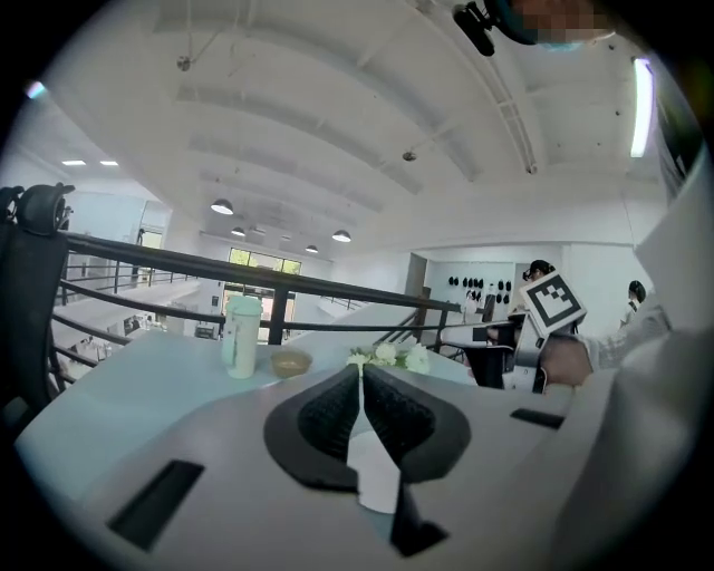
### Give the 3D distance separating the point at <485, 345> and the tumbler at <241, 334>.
I'd say 1.4 ft.

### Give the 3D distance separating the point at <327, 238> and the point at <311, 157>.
I'd say 11.1 ft.

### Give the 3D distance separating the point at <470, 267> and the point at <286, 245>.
I'd say 20.9 ft.

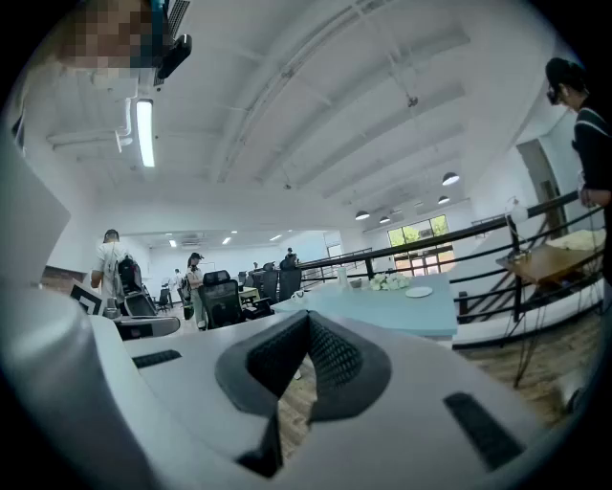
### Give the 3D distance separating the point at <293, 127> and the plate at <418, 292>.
I'd say 10.9 ft.

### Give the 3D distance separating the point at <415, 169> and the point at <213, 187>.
I'd say 21.0 ft.

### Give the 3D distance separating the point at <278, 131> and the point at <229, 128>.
I'd say 3.3 ft.

